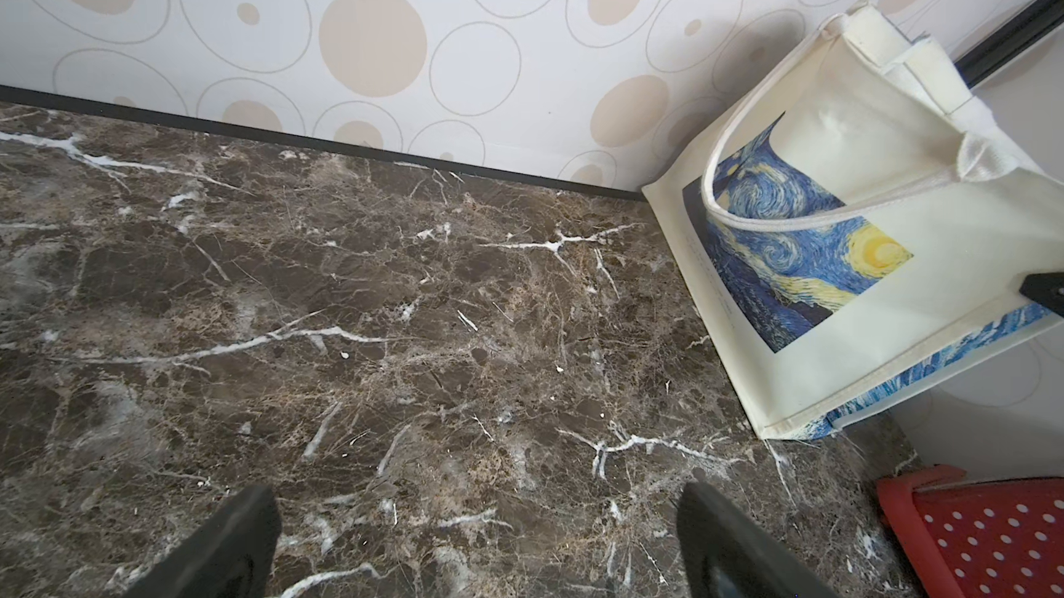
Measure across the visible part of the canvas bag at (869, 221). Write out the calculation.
Physical size ≈ 33.7 cm
Endpoints: (788, 55), (946, 377)
Apparent size = √((946 - 788)² + (377 - 55)²) = 359 px
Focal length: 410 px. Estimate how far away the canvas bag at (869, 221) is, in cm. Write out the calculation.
Depth = focal length × physical size / apparent size = 410 × 33.7 / 359 = 38.5 cm
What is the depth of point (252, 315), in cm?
33.0
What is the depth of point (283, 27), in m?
0.384
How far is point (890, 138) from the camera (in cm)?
34.3
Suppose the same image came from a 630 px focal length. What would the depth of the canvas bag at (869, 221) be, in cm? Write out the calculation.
Depth = focal length × physical size / apparent size = 630 × 33.7 / 359 = 59.1 cm
